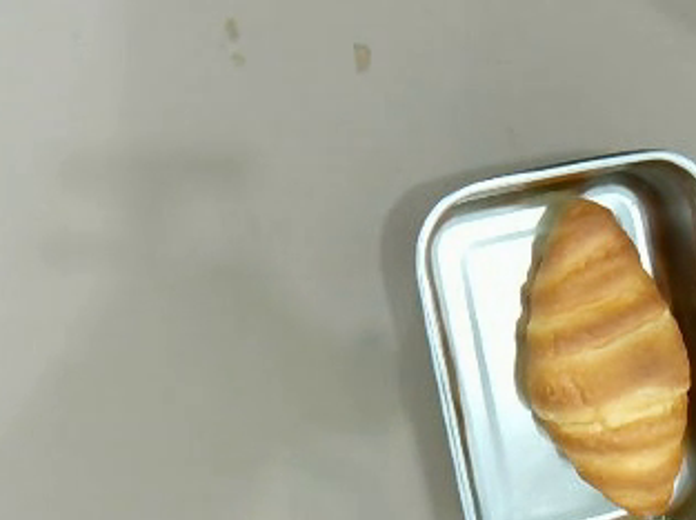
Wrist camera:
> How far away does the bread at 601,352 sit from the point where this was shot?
That's 0.31 m.
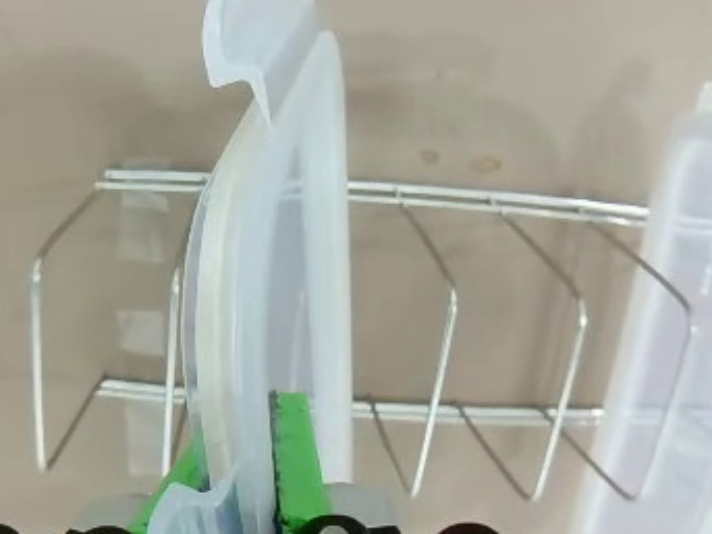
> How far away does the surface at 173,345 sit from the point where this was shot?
That's 0.30 m.
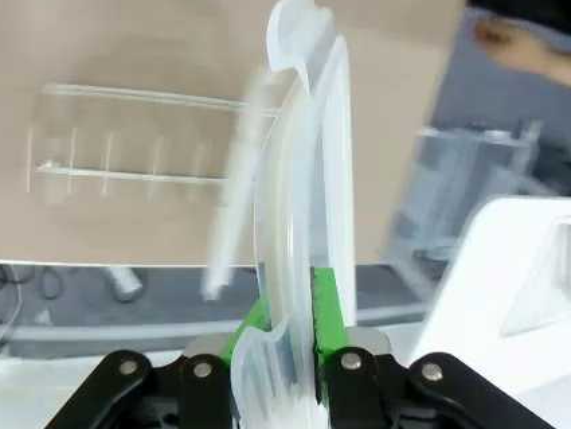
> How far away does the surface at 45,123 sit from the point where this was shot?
That's 0.45 m.
